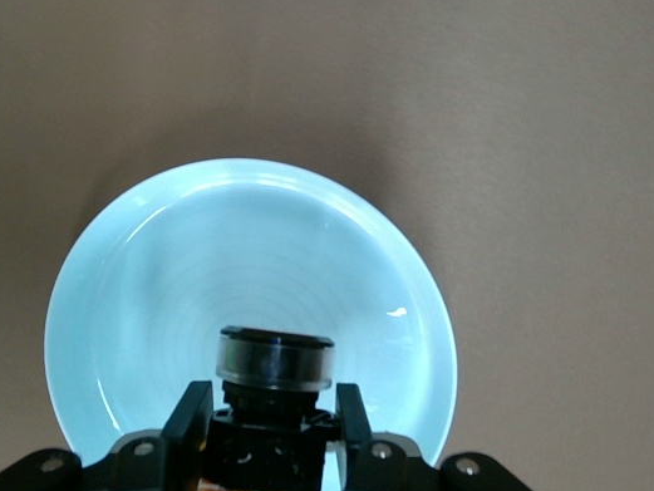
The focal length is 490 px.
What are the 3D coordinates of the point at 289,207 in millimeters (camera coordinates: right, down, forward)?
(-16, -16, 210)

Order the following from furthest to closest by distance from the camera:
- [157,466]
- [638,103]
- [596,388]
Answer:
[596,388]
[638,103]
[157,466]

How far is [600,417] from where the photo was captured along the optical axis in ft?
0.726

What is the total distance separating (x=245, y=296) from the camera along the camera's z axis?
0.724 ft

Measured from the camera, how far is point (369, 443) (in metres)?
0.119

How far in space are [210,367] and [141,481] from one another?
0.125 meters

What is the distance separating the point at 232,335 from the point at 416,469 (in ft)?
0.197

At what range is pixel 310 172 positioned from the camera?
0.198 m

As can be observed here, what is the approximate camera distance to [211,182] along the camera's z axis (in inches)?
8.14

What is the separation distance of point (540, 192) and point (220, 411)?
15.5 centimetres

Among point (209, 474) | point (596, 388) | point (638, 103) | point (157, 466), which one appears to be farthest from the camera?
point (596, 388)

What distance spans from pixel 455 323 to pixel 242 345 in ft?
0.381

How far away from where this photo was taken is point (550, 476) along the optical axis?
8.97 inches

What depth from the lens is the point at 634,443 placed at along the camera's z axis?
0.728ft

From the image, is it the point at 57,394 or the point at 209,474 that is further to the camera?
the point at 57,394

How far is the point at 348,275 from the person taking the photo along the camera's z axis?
8.42 inches

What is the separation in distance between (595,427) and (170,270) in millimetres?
205

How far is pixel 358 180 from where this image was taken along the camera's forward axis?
0.697 feet

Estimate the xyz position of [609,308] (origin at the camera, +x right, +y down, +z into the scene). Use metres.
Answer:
(0.122, 0.027, 0.213)

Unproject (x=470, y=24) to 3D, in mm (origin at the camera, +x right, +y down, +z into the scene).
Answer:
(59, -91, 199)

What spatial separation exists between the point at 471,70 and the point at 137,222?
0.159 meters

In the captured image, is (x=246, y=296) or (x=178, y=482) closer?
(x=178, y=482)
